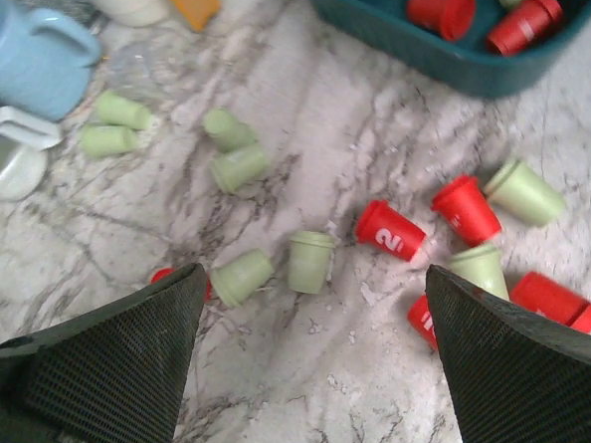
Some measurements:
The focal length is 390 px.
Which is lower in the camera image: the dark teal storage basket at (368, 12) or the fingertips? The fingertips.
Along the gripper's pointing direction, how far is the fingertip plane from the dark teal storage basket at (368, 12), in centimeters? 20.4 cm.
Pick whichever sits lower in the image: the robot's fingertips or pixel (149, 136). The robot's fingertips.
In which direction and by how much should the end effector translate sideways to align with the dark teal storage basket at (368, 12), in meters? 0.041 m to the right.
